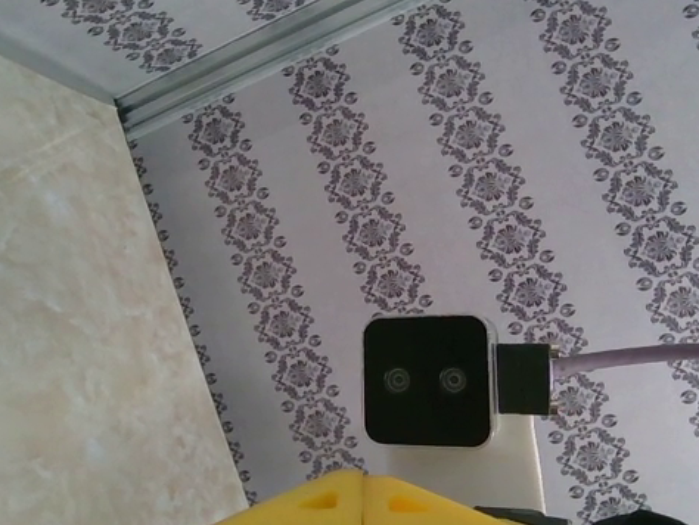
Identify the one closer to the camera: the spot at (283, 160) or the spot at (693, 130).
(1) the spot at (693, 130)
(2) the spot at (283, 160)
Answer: 1
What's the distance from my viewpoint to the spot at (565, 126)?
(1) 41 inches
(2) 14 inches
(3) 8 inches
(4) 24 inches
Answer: 4
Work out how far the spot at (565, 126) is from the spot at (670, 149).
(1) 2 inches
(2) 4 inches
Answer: 2
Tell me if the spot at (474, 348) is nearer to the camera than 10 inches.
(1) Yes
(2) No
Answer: 1
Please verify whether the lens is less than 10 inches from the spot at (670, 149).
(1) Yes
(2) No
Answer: 2
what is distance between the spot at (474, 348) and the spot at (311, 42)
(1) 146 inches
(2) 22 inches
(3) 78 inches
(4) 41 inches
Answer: 2
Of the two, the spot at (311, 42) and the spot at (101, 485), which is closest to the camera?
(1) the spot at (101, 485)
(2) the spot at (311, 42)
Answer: 1
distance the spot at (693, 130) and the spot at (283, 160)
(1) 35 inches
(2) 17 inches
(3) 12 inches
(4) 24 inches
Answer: 2
